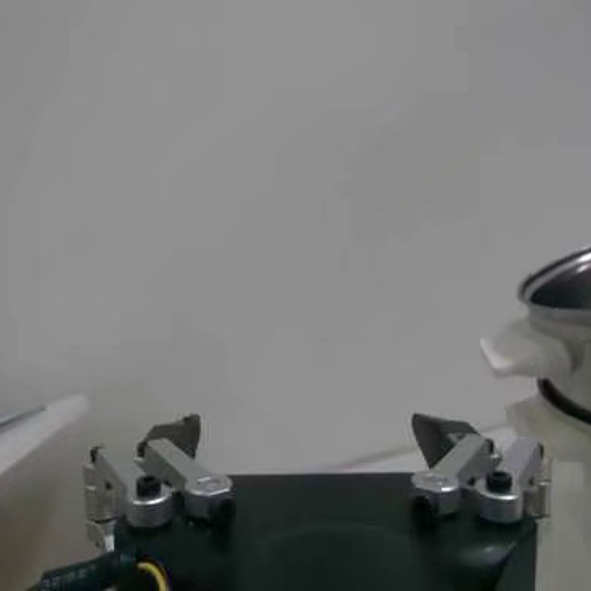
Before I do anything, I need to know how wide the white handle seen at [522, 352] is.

2.2 inches

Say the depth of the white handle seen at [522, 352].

13.3 inches

